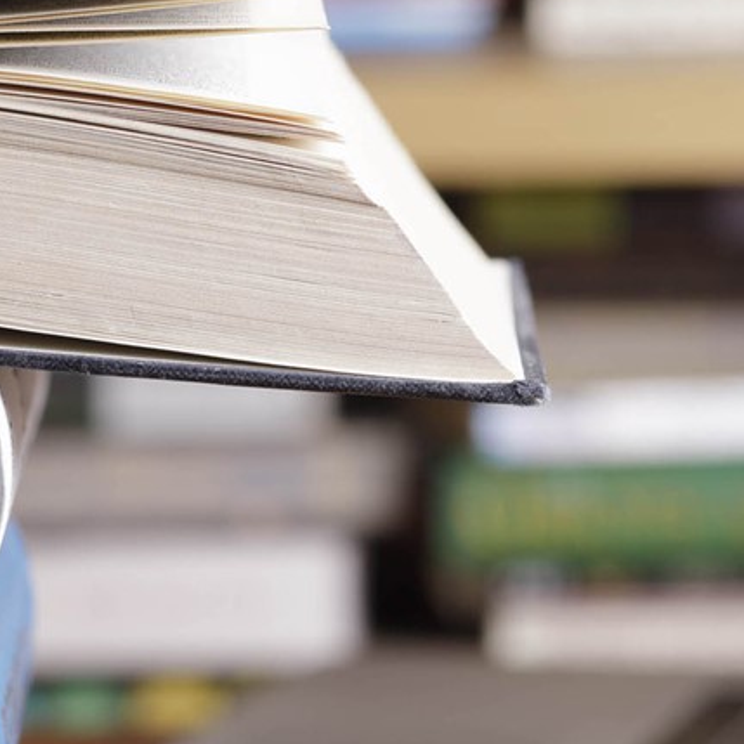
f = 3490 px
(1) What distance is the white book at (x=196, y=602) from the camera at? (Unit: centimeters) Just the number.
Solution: 108.2
